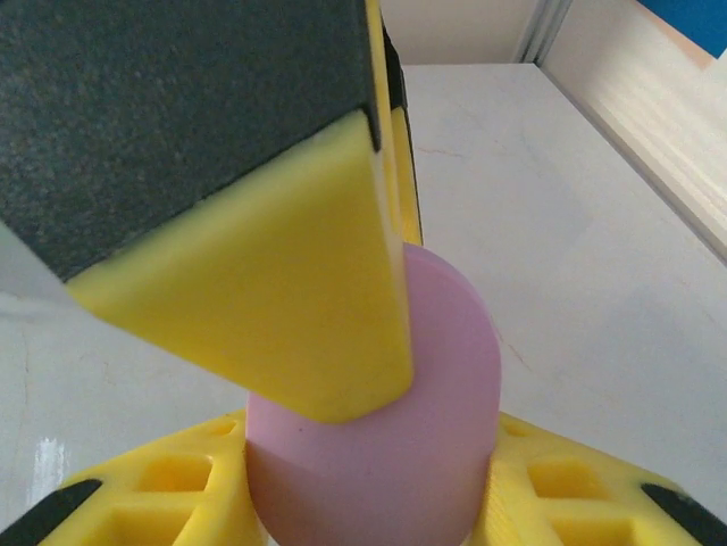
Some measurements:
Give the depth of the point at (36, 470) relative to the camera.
0.273 metres.
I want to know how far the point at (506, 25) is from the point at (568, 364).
0.574 metres.
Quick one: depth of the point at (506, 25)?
0.699 metres.
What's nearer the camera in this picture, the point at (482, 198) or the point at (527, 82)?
The point at (482, 198).
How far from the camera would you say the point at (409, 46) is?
0.683 metres.
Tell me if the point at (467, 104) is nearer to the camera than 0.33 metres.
No.
